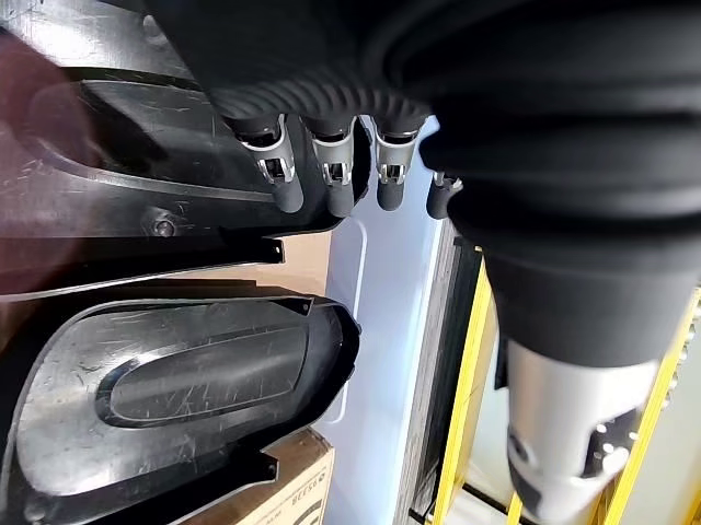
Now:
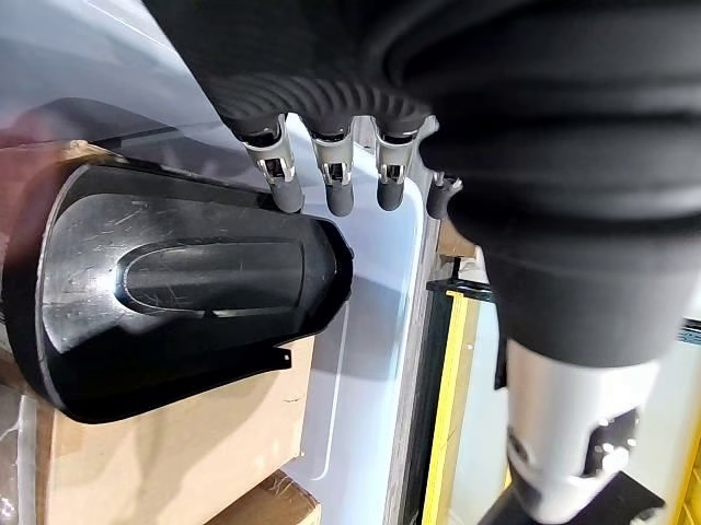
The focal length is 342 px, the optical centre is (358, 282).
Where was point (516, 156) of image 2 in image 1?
on the gripper
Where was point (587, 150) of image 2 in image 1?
on the gripper
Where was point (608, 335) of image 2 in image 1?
on the gripper
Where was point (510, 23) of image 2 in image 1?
on the gripper
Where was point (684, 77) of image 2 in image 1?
on the gripper
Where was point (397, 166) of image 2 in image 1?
on the gripper
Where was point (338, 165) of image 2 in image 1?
on the gripper
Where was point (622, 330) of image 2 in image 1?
on the gripper
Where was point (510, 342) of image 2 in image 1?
on the gripper
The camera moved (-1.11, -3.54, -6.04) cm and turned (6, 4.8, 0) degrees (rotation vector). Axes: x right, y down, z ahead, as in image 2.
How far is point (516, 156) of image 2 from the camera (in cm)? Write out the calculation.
Match in image 1: it moves with the camera, so can't triangulate
Depth by eye ≈ 5.1 cm
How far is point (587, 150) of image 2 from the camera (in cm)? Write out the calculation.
Match in image 1: it moves with the camera, so can't triangulate
Depth by eye ≈ 4.5 cm
